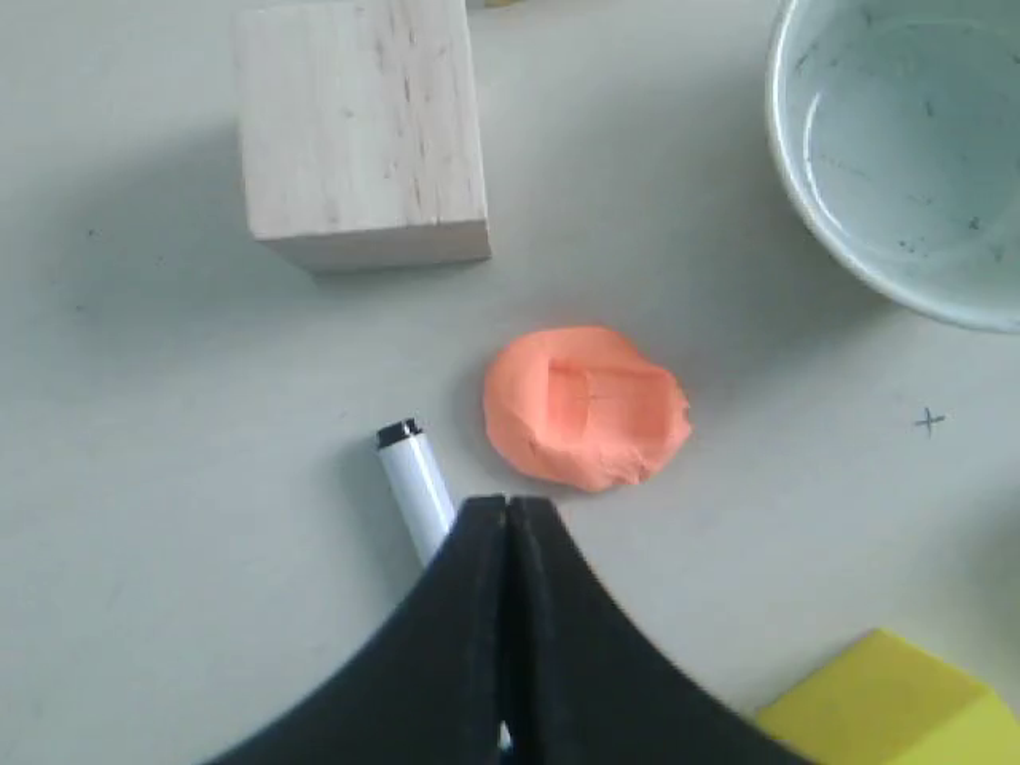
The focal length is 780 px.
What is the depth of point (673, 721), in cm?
6.4
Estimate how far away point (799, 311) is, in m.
0.26
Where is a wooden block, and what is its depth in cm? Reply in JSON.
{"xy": [359, 110], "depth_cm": 19.8}
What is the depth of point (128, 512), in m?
0.25
